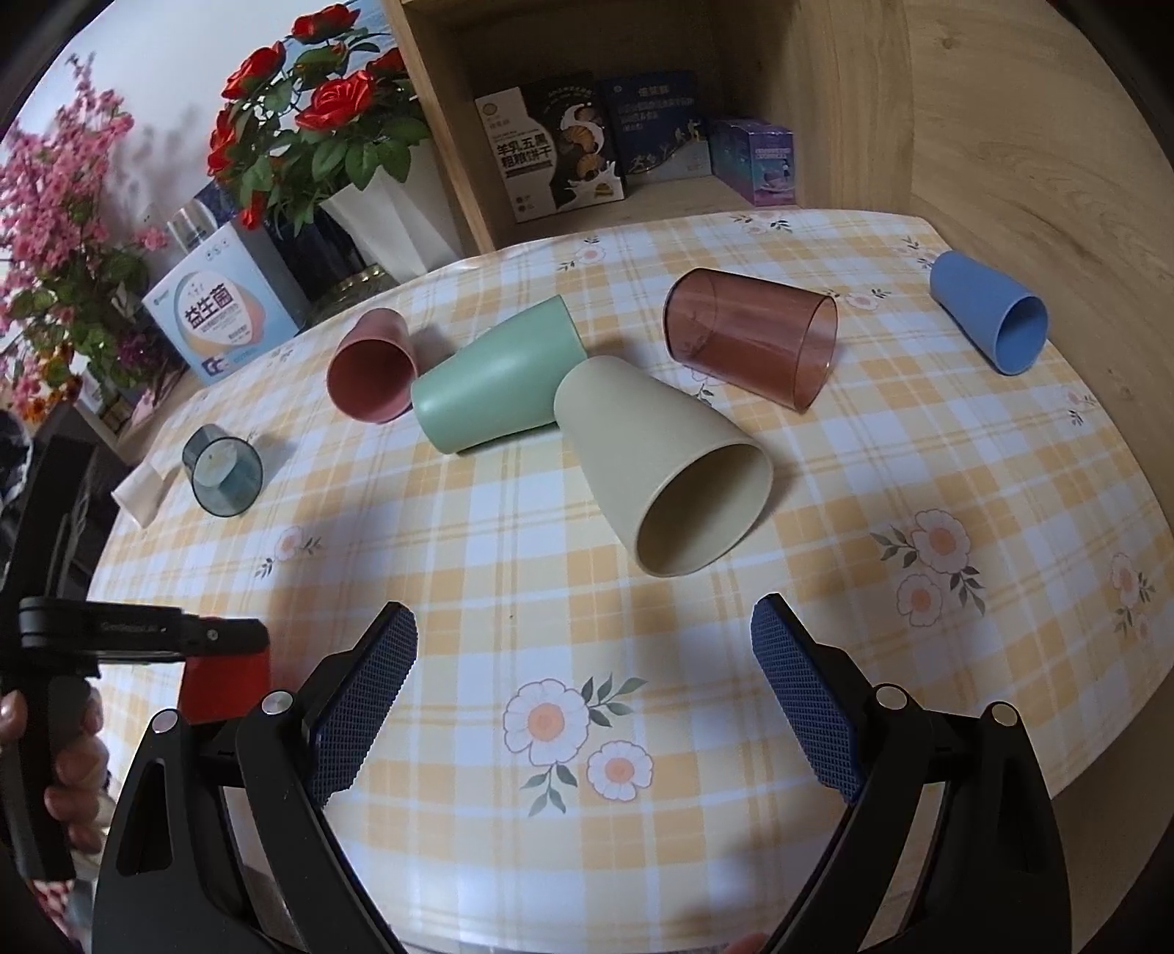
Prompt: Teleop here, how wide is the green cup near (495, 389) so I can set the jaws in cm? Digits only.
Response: 6.3

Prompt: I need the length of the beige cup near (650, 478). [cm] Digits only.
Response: 11.7

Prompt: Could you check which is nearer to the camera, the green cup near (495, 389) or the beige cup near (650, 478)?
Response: beige cup

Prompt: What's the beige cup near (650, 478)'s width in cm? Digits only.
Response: 6.1

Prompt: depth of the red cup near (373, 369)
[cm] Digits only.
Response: 33.7

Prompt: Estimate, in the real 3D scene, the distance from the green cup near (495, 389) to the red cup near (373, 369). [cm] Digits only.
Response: 15.9

